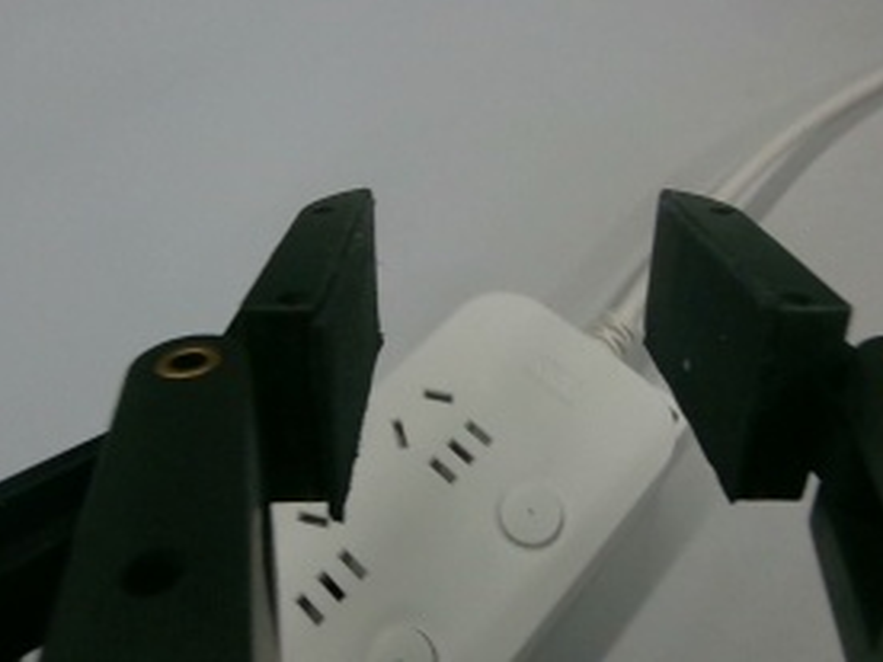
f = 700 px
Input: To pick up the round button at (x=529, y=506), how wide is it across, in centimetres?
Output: 1.4 cm
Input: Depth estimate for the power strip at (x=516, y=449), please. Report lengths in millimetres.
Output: 168 mm
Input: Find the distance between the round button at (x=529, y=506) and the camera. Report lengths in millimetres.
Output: 160 mm
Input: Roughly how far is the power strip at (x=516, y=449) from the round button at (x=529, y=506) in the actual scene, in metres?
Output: 0.014 m
